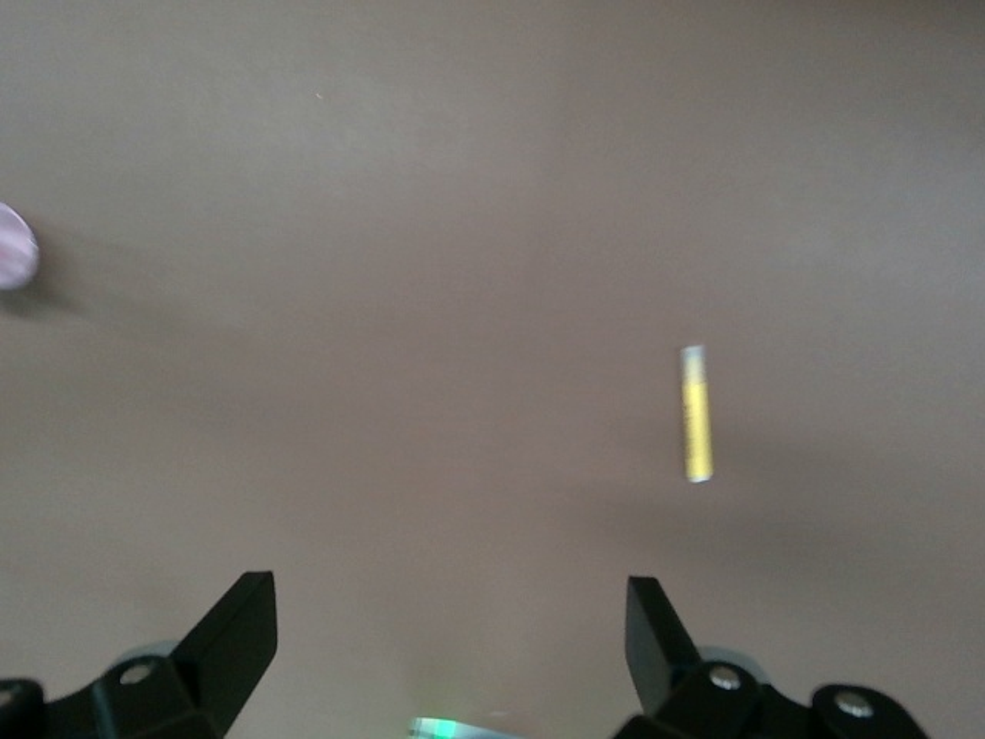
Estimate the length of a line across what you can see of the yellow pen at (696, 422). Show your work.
Real size ≈ 13.2 cm
Endpoints: (693, 347), (699, 481)
Apparent size = √((699 − 693)² + (481 − 347)²) = 134 px
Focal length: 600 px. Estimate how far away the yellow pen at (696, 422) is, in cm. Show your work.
Depth = focal length × real size / apparent size = 600 × 13.2 / 134 = 59.1 cm
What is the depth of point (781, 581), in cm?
60.0
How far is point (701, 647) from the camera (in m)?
0.62
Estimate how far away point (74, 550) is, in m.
0.66
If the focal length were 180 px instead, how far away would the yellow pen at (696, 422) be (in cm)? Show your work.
Depth = focal length × real size / apparent size = 180 × 13.2 / 134 = 17.7 cm
